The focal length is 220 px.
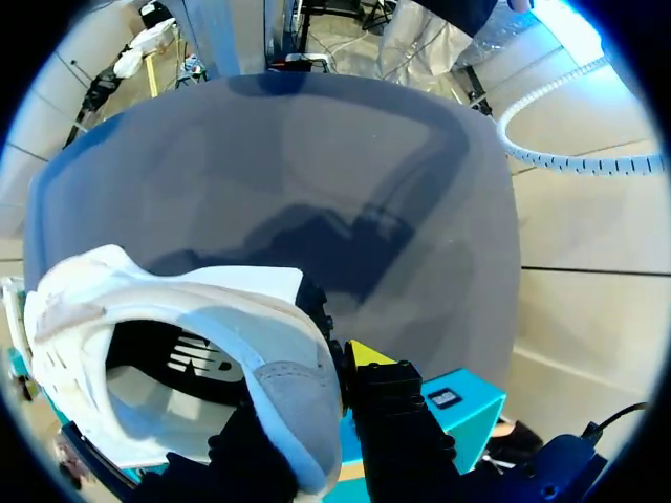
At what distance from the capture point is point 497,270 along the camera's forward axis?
416 mm

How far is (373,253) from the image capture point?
35.2cm

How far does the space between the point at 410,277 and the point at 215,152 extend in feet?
1.29

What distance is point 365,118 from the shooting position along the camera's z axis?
350 mm

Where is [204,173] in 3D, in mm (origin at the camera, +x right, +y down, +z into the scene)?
(-208, -135, 298)

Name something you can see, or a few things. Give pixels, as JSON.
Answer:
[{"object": "shoe", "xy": [157, 313]}]

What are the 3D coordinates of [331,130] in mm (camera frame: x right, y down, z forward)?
(-3, -218, 338)

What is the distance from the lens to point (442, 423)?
24.3cm

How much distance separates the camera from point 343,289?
34.2 centimetres

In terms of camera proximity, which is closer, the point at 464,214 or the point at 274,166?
the point at 274,166

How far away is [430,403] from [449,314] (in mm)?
177

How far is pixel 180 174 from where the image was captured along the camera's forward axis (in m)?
0.29

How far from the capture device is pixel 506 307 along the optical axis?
428 mm

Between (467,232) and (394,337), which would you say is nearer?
(394,337)

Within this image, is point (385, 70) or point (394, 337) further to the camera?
point (385, 70)

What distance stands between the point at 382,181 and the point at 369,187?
26mm

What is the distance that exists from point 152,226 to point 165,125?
20.3 centimetres

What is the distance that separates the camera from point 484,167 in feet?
1.35
